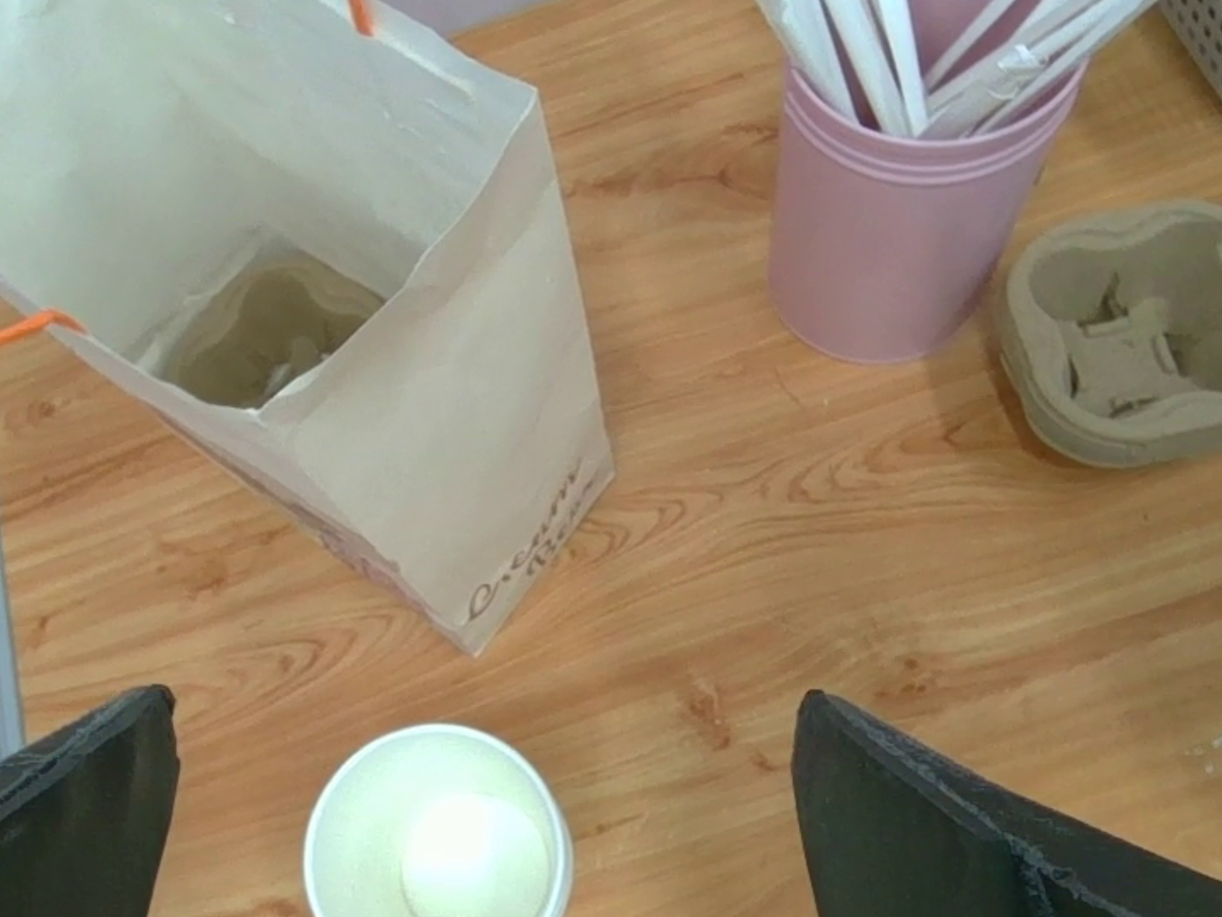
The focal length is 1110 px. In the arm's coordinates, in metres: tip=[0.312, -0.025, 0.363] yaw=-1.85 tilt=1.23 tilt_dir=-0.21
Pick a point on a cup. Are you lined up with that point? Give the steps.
Cup: at (438, 834)
Going straight down, the gripper lands at: (643, 903)
Gap right in the image ≈ -0.080 m
Gap up in the image ≈ 0.024 m
Image right, in the arm's axes = (cos(yaw), sin(yaw)) = (cos(-1.85), sin(-1.85)) = (-0.276, -0.961)
Image up, in the arm's axes = (-sin(yaw), cos(yaw)) = (0.961, -0.276)
Move = gap right × image right + gap up × image up = -0.080 × (-0.276, -0.961) + 0.024 × (0.961, -0.276) = (0.045, 0.070) m
Goal = tip + move = (0.312, -0.025) + (0.045, 0.070) = (0.357, 0.045) m
Distance to move = √(0.045² + 0.070²) = 0.083 m
Lined up (within 0.02 m)? 0.083 ≥ 0.02, so no
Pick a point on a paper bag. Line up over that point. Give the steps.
Paper bag: at (143, 126)
Going straight down, the gripper lands at: (643, 903)
Gap right in the image ≈ -0.179 m
Gap up in the image ≈ 0.293 m
Image right, in the arm's axes = (cos(yaw), sin(yaw)) = (cos(-1.85), sin(-1.85)) = (-0.276, -0.961)
Image up, in the arm's axes = (-sin(yaw), cos(yaw)) = (0.961, -0.276)
Move = gap right × image right + gap up × image up = -0.179 × (-0.276, -0.961) + 0.293 × (0.961, -0.276) = (0.331, 0.091) m
Goal = tip + move = (0.312, -0.025) + (0.331, 0.091) = (0.643, 0.066) m
Distance to move = √(0.331² + 0.091²) = 0.343 m
Lined up before moving (within 0.02 m)? 0.343 ≥ 0.02, so no
